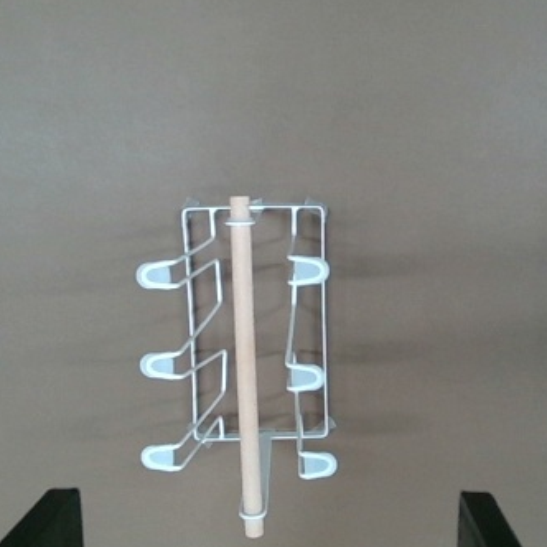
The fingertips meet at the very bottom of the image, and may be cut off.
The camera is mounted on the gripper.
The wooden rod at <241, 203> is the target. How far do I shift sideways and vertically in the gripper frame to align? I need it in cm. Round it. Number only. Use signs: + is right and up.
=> -4, 10
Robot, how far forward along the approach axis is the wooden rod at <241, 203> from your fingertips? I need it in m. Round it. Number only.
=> 0.28
